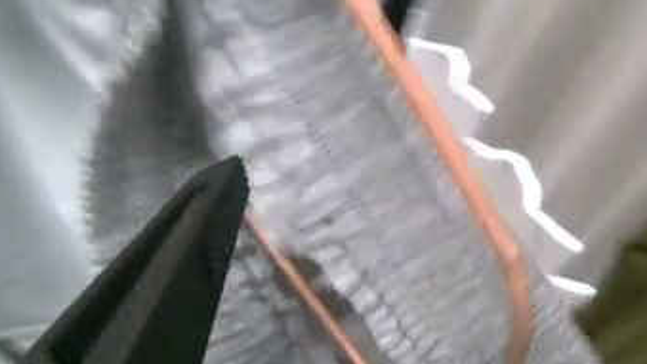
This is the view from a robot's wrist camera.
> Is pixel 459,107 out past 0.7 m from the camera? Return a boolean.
true
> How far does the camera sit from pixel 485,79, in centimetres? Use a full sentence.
Seen from the camera, pixel 485,79 lies at a depth of 161.8 cm.
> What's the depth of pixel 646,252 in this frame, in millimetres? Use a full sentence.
The z-distance from the camera to pixel 646,252 is 551 mm.
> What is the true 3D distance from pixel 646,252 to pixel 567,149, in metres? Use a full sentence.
The segment joining pixel 646,252 and pixel 567,149 has a length of 0.863 m.
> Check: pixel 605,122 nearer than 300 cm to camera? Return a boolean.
true
